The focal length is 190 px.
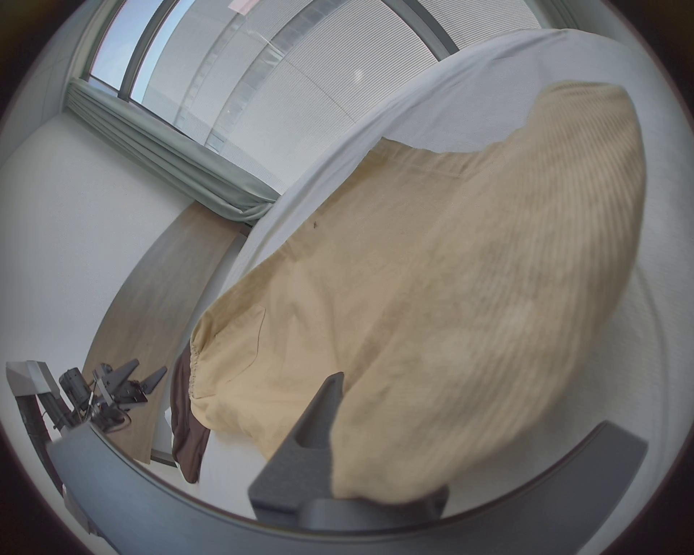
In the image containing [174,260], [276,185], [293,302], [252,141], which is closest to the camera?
[293,302]

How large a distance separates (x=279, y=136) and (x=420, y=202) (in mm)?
1212

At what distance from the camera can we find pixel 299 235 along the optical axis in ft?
0.733

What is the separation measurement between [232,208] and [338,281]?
1239 millimetres

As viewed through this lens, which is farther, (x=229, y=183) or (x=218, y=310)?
(x=229, y=183)

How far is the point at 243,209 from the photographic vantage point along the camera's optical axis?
3.590 ft

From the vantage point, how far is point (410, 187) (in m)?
0.145

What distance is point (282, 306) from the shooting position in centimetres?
18.8

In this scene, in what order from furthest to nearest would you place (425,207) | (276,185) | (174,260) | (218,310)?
(276,185) → (174,260) → (218,310) → (425,207)

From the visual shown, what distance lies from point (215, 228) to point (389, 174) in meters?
1.266

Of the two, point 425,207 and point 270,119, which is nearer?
point 425,207

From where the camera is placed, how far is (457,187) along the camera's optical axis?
4.62 inches

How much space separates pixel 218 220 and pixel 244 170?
38.5 centimetres

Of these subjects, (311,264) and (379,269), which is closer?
(379,269)

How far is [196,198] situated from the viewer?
0.957 metres

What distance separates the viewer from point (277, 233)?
0.464 metres

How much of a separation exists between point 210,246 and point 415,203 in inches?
48.21

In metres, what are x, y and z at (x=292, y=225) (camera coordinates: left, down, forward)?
(0.113, -0.111, 0.381)

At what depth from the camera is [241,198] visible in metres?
1.059

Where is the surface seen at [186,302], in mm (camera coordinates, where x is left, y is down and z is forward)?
(810, 123, 766)

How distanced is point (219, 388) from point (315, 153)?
122.0 cm

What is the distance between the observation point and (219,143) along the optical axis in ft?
3.008

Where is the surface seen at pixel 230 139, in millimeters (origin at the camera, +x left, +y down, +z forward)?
(743, -884, 909)
